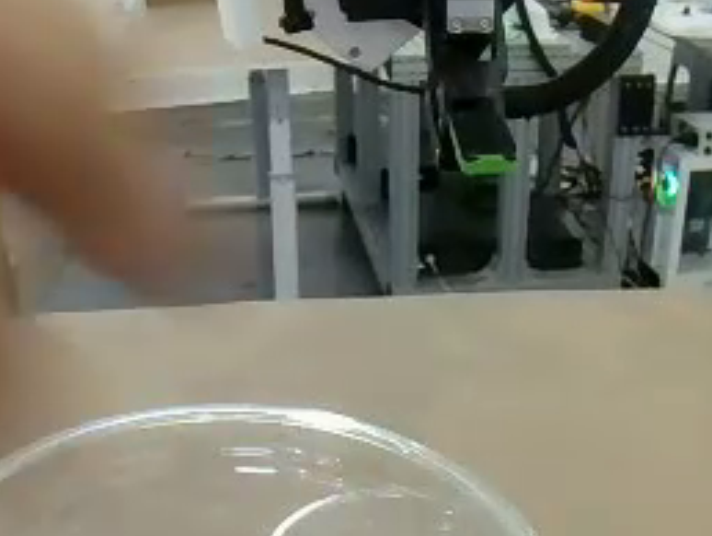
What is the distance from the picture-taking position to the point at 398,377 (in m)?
0.672

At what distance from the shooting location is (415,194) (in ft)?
8.086

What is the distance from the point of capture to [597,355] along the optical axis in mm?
706

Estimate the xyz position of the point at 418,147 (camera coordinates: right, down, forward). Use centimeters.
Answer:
(17.0, -32.6, 268.3)

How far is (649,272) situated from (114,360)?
211.6cm

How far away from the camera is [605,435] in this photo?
2.010 feet

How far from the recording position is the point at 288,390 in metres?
0.651

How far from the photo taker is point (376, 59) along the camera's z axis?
49.4 centimetres

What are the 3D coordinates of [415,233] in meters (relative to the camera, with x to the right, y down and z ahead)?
(0.149, -0.088, 2.487)

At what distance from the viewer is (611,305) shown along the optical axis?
0.777m

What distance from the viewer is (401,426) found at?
0.616 metres

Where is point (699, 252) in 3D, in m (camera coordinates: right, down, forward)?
(0.923, -0.060, 2.586)

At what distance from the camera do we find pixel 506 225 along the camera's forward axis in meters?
2.500

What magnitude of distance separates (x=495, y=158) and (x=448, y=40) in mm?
67
